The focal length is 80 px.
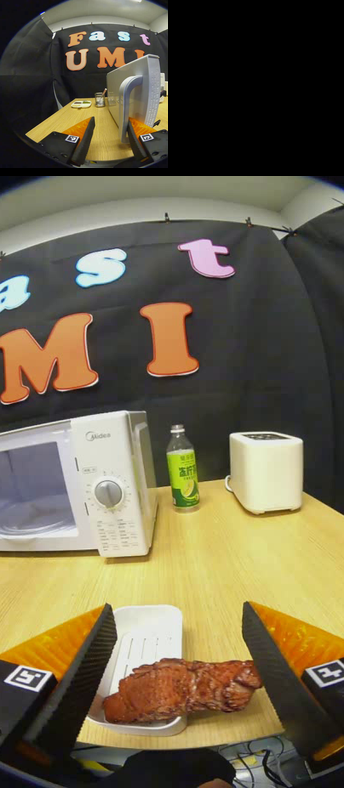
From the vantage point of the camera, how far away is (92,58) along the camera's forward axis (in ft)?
2.850

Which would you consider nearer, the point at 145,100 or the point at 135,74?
the point at 145,100

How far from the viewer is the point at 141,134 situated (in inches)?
2.14

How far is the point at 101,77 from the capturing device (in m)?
0.883

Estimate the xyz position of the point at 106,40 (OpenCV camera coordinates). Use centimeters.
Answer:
(25.9, -66.9, 82.6)

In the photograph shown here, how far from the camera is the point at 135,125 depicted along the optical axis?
79mm

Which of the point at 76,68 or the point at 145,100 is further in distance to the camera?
the point at 76,68

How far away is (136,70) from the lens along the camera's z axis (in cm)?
10.6

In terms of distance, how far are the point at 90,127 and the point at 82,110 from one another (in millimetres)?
395

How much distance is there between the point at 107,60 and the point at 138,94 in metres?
0.828

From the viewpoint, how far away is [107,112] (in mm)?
412

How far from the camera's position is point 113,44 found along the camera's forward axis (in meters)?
0.804

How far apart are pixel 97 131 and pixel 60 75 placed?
0.950 metres

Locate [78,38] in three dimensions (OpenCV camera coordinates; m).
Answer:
(-0.139, -0.752, 0.920)

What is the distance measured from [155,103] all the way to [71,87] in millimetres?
959

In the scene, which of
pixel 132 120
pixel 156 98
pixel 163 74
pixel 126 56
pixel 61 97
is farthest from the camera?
pixel 61 97

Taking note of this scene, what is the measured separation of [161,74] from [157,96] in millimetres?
461

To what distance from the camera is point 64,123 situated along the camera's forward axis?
0.310 m

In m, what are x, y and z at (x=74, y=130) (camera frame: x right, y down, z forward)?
(-0.022, 0.083, 0.098)

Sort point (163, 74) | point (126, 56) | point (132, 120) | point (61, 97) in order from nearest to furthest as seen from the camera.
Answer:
point (132, 120) < point (163, 74) < point (126, 56) < point (61, 97)

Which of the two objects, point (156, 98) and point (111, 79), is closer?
point (156, 98)

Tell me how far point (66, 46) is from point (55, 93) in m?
0.767

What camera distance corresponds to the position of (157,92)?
0.072 meters
